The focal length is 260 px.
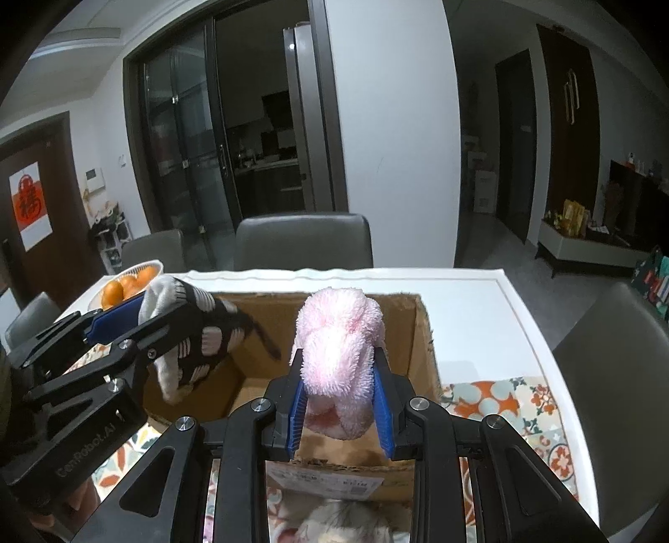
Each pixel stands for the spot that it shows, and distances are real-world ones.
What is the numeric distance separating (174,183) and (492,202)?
3502mm

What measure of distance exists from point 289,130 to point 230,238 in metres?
2.286

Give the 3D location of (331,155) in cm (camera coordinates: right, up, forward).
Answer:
(-3.3, 66.4, 117.1)

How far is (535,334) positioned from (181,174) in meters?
2.023

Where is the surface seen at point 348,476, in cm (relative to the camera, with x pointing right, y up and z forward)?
(0.6, -9.9, 10.8)

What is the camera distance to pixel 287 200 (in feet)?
10.771

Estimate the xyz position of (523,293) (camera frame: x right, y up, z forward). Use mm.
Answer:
(1355, -44, 1533)

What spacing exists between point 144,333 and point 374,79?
1317 mm

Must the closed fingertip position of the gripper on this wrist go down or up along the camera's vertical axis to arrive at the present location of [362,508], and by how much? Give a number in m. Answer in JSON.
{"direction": "down", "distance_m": 0.158}

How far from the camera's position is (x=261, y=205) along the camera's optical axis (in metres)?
3.372

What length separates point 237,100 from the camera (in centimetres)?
268.7

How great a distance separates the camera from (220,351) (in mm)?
142

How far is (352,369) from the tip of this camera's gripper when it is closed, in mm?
32

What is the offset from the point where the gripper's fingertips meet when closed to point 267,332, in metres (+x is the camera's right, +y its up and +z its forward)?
(-0.076, -0.011, 0.134)

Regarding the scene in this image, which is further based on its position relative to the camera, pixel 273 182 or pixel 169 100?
pixel 273 182

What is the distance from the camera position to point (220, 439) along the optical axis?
0.213 ft

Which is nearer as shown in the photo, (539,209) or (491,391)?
(491,391)

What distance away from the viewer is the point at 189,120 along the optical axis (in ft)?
3.985

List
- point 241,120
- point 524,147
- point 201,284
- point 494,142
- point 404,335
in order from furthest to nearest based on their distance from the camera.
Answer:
point 241,120 → point 494,142 → point 524,147 → point 201,284 → point 404,335

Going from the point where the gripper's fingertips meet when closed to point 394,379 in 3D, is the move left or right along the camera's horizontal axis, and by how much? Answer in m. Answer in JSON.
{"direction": "right", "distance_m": 0.021}

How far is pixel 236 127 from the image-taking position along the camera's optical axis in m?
2.968

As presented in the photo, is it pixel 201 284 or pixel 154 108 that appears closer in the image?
pixel 201 284

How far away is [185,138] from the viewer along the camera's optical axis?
1.296 metres

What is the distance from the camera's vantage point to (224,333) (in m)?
0.143

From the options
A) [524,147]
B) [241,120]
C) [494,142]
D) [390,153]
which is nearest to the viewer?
[390,153]

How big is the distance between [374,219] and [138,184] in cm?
175.0

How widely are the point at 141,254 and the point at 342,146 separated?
101.0cm
